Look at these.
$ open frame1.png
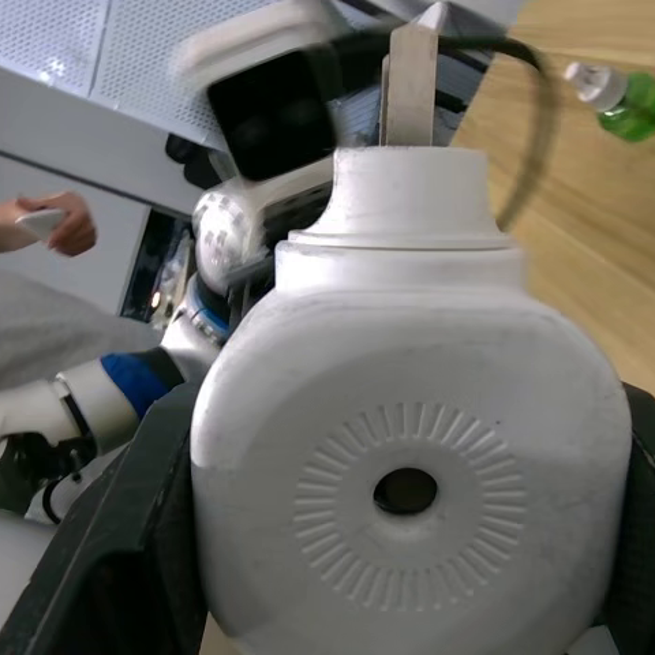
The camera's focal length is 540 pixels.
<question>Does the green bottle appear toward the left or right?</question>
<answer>right</answer>
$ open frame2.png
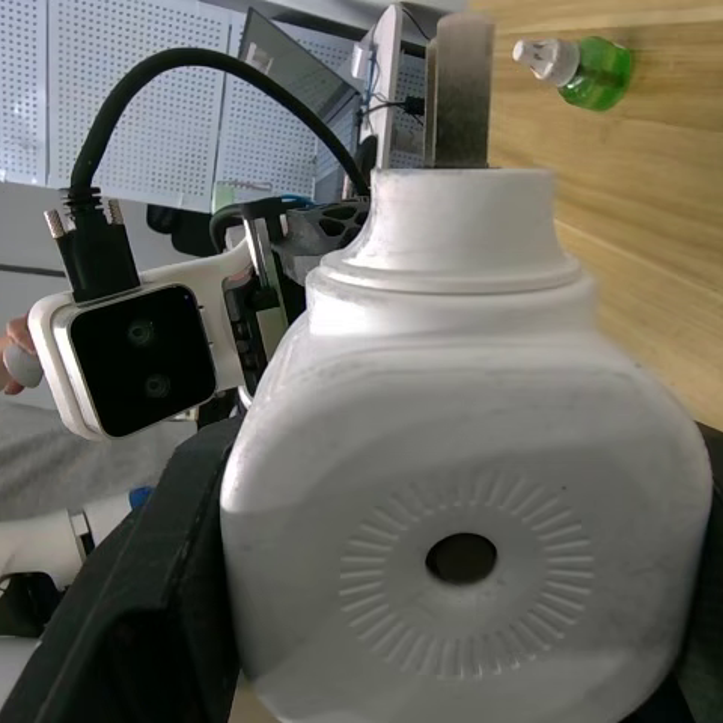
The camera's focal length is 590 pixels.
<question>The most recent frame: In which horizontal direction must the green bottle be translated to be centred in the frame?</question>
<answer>left</answer>
